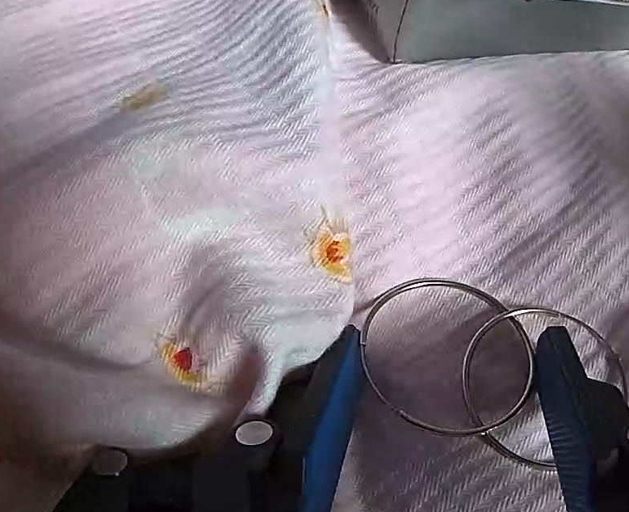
A straight line from the pink bedspread near column 524, row 170 to the surface at column 198, row 224 would be 9.3 centimetres long.
Measured in 3D, the distance from the surface at column 488, row 183 to the surface at column 593, row 430 is 7.9 centimetres.
The pink bedspread near column 524, row 170 is at a depth of 13.5 centimetres.
The 3D distance between the surface at column 472, row 450 and the surface at column 498, row 374 comes to 2.0 centimetres.
In the comparison between the surface at column 488, row 183 and the surface at column 498, row 374, the closer to the camera is the surface at column 498, row 374.
A straight line from the surface at column 411, row 10 to the surface at column 80, row 220 would be 10.8 centimetres long.
The surface at column 472, row 450 has a depth from the camera of 9.5 centimetres.
Relative to the camera, the surface at column 80, row 220 sits at a depth of 9.9 centimetres.
